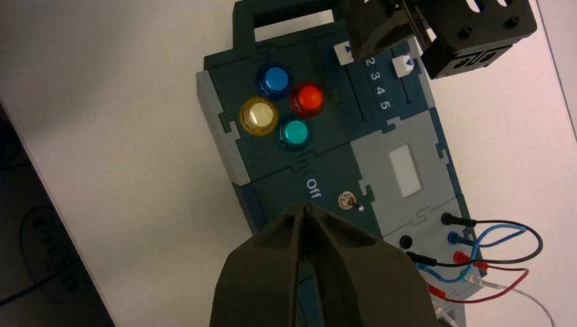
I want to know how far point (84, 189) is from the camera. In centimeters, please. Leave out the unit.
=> 28.7
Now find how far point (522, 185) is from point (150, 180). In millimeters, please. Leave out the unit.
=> 541
